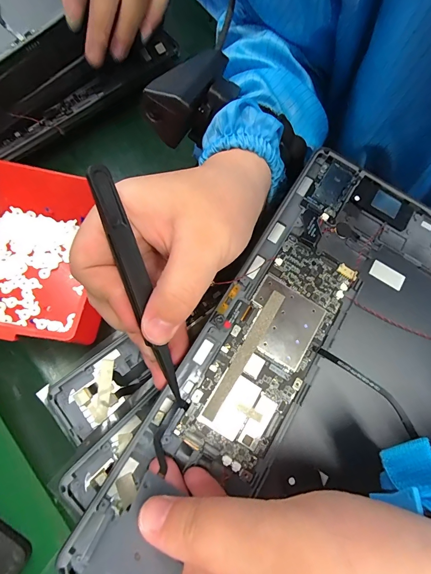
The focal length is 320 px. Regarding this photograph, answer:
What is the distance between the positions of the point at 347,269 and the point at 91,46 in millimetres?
250

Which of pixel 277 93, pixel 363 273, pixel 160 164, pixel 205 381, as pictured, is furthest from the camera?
pixel 160 164

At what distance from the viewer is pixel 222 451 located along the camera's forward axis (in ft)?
0.513

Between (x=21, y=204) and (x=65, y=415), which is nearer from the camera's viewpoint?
(x=65, y=415)

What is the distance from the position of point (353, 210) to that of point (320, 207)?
0.82 inches

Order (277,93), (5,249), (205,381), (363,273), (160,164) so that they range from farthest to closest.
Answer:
(160,164)
(5,249)
(277,93)
(363,273)
(205,381)

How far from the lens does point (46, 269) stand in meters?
0.271

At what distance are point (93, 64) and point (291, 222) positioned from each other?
208mm

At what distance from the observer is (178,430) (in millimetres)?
157

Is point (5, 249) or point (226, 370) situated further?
point (5, 249)

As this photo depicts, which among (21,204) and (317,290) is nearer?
(317,290)

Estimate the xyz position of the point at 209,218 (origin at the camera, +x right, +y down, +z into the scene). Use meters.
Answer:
(-0.003, -0.031, 0.145)

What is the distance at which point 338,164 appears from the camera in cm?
20.0

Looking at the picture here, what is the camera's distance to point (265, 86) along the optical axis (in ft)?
0.682

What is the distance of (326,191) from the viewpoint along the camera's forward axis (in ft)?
0.643

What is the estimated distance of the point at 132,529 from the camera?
113 mm

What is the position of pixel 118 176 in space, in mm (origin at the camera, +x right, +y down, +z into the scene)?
(-94, -106, 310)

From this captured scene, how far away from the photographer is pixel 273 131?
7.23 inches

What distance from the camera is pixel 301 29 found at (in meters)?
0.205

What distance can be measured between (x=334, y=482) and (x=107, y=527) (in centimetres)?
10.8

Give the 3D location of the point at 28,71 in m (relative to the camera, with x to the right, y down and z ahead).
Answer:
(-0.141, -0.162, 0.242)

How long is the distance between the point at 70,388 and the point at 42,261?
4.72 inches

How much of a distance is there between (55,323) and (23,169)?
0.418ft
